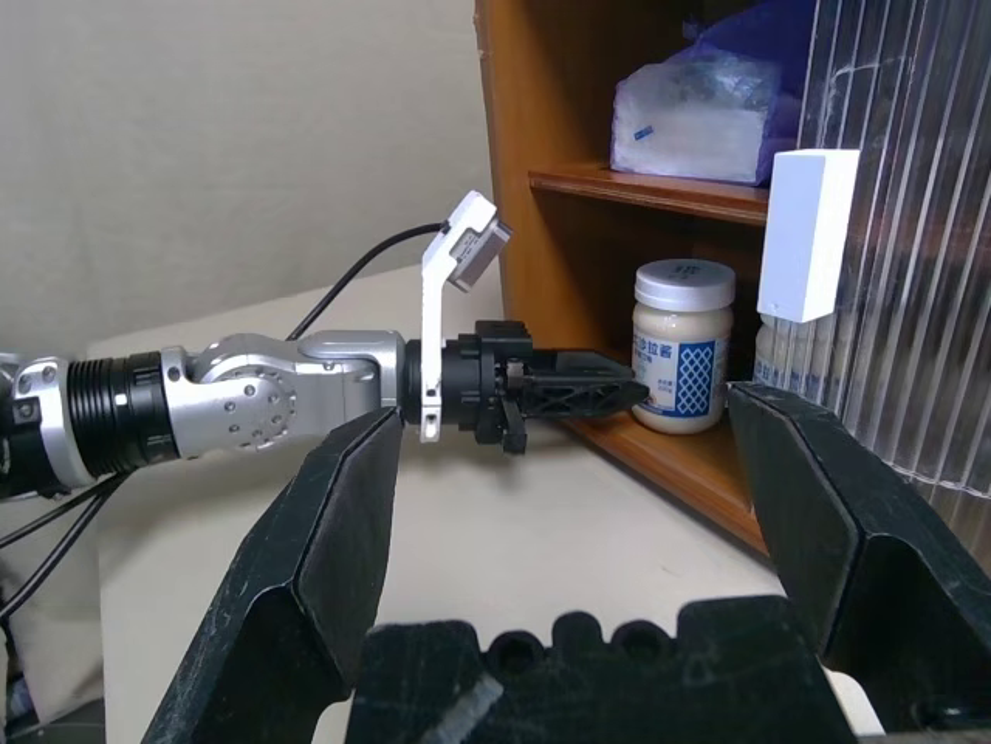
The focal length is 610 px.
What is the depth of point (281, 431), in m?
0.30
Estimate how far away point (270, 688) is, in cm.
6.5
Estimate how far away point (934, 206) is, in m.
0.19
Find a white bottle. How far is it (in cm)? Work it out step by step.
Position in the image: (683, 316)
Opposite edges: (676, 433), (687, 258)
Apparent span = sqrt((687 - 676)**2 + (433 - 258)**2) = 175 px
Real span ~ 9.8 cm
Depth = focal length * real span / apparent span = 610 * 9.8 / 175 = 34.2 cm
